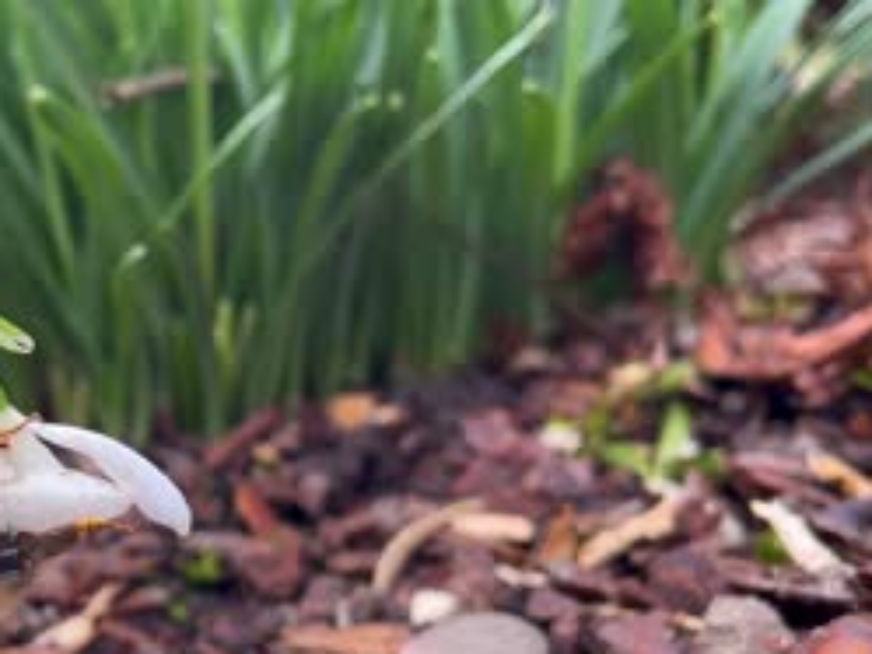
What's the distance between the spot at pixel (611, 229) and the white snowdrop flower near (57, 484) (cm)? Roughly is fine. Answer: Around 13 centimeters.
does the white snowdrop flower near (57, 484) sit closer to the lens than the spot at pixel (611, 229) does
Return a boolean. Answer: True
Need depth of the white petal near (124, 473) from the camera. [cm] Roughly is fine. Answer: It's 20 centimeters away.
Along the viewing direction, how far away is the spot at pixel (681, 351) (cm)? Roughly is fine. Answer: Maybe 31 centimeters.
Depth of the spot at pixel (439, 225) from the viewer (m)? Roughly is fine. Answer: I'd say 0.31 meters.
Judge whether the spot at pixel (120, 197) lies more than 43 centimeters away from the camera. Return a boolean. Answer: False
